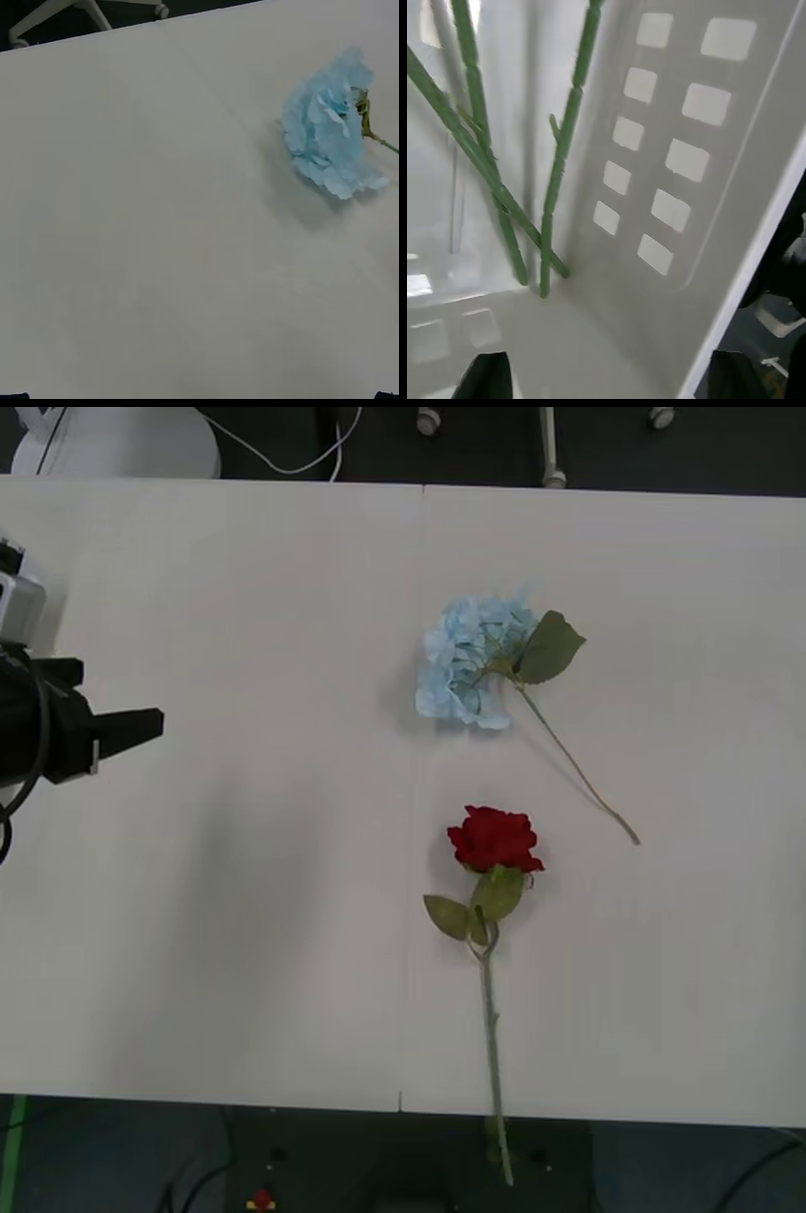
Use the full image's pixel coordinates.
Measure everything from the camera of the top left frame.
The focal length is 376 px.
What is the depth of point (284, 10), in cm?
57.5
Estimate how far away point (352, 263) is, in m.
0.37
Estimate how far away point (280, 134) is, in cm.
43.9
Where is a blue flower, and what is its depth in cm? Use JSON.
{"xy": [330, 135], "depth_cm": 35.9}
